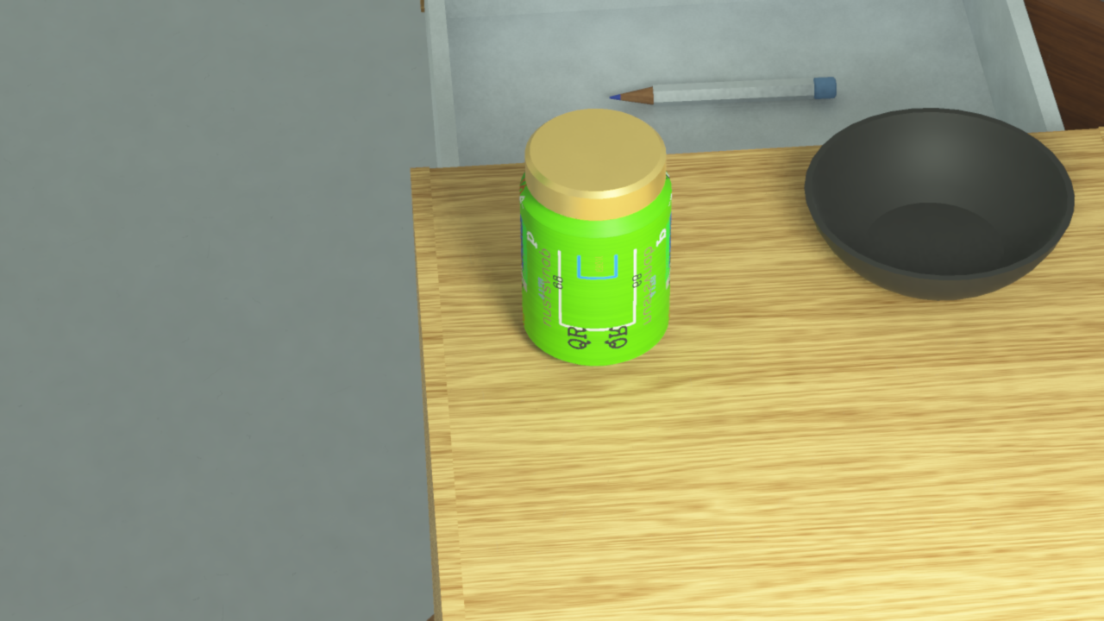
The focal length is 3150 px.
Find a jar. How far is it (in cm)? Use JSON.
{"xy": [595, 237], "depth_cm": 123.5}
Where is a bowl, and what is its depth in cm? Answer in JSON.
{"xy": [938, 202], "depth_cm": 135.8}
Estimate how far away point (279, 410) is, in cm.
315.4
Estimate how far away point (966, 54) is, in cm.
159.5
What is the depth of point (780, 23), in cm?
161.6
